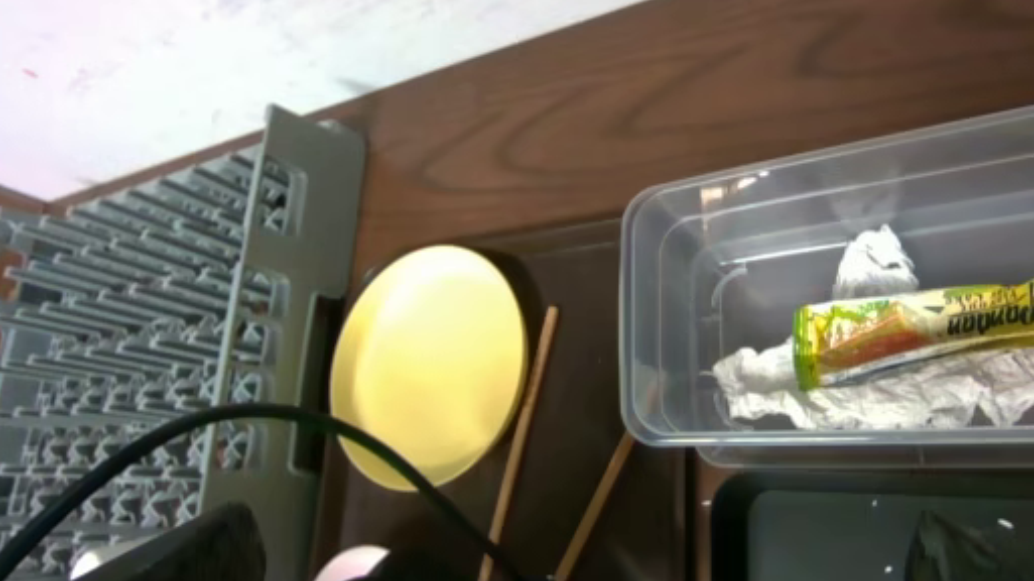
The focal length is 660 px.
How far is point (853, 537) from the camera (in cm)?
34.5
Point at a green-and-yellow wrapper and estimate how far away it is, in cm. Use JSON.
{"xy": [875, 333], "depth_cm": 33.4}
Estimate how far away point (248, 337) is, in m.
0.50
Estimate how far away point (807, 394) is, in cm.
34.8
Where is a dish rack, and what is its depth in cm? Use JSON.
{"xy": [150, 301], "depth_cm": 66.3}
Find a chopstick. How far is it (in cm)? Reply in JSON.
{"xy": [553, 313], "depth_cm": 46.9}
